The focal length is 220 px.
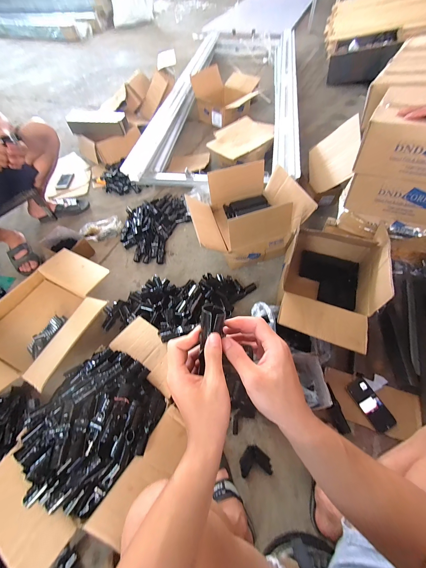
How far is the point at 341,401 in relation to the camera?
2.328ft

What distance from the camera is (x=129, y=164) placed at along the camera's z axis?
120.8cm

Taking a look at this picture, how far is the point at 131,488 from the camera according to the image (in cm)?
56.1

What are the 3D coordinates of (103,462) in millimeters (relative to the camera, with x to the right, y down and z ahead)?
(-259, 420, 529)

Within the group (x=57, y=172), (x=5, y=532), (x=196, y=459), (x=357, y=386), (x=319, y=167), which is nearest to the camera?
(x=196, y=459)

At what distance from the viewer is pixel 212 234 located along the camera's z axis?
0.92 metres

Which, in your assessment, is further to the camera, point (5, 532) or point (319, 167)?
point (319, 167)

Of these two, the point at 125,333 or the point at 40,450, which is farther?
the point at 125,333

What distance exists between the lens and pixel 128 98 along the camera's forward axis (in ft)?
5.48

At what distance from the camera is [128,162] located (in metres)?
1.22

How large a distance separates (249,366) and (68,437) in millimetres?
519

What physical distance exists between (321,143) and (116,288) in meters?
1.26

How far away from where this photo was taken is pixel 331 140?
1.11 metres

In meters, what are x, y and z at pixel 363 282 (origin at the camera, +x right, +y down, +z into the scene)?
(0.564, -0.007, 0.839)

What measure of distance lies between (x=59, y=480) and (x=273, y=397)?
594 mm

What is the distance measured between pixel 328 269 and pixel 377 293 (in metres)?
0.23

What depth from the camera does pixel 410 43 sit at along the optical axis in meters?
1.01

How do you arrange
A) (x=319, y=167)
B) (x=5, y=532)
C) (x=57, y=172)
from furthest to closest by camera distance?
(x=57, y=172), (x=319, y=167), (x=5, y=532)

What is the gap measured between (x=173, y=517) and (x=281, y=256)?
945 mm

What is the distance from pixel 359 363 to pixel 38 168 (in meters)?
1.61

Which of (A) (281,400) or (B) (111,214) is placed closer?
(A) (281,400)

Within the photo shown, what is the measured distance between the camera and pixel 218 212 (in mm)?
1117

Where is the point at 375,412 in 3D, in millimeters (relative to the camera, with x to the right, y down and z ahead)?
(494, 390, 683)
